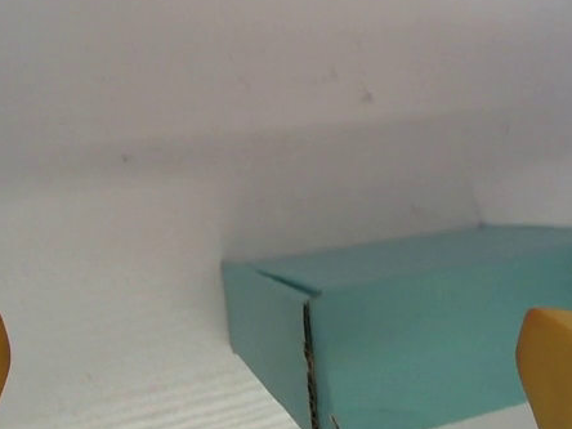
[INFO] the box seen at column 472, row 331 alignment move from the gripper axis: Right 5.9 cm, down 4.1 cm.
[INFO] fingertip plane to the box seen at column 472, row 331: 3.9 cm.
